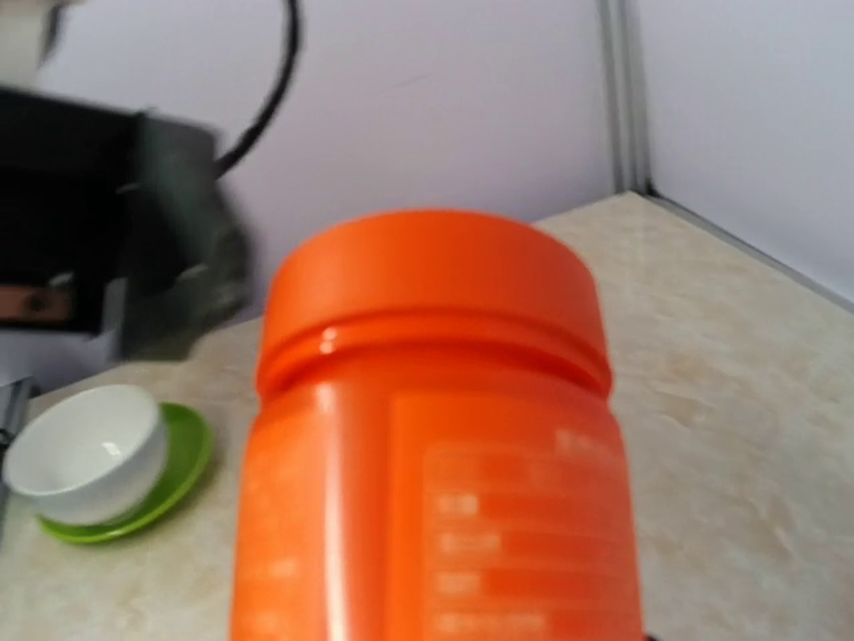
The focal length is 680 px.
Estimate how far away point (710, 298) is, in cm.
56.3
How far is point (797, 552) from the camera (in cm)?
34.4
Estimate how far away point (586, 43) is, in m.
0.738
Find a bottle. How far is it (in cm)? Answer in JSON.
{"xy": [433, 440], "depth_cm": 6.8}
